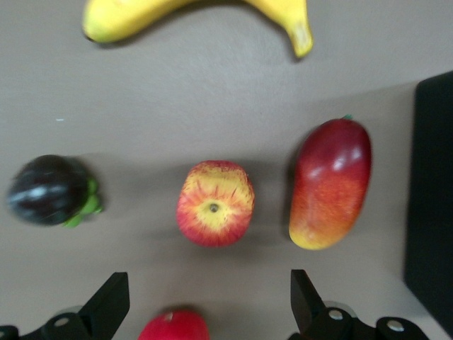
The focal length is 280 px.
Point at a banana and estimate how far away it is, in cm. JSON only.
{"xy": [110, 20], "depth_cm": 21.5}
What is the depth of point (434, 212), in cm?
24.0
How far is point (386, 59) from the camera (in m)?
0.25
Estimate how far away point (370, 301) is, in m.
0.30
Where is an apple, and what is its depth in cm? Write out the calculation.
Location: (216, 202)
Edge pixels: (205, 245), (226, 161)
Span in pixels = sqrt((226 - 205)**2 + (245 - 161)**2) = 87 px
True span ~ 7.3 cm
Depth = focal length * true span / span in pixels = 280 * 7.3 / 87 = 23.5 cm
